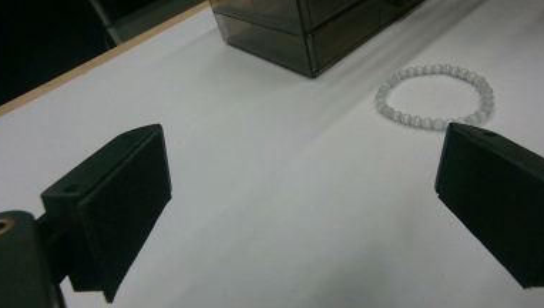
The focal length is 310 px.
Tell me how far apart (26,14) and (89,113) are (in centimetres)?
150.4

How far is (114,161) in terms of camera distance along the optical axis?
7.3 cm

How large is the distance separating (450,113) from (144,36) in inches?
15.41

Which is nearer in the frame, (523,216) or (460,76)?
(523,216)

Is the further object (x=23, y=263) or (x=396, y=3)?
(x=396, y=3)

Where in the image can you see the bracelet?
(437, 97)

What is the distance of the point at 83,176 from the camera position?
0.221 feet

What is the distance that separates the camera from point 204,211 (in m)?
0.173

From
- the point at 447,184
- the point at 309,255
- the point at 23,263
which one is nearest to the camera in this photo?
the point at 23,263

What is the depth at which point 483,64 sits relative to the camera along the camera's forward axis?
0.647 ft

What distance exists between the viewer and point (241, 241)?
0.154 metres

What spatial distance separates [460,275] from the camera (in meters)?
0.116

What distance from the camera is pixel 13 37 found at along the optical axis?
1390 millimetres

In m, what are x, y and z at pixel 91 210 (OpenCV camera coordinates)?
(-0.036, 0.011, 0.062)

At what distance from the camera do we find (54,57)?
4.837ft

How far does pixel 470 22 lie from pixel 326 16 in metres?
0.121

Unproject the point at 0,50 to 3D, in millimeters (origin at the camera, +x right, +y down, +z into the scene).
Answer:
(-1204, -460, 1398)

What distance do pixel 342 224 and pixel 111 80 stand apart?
306mm
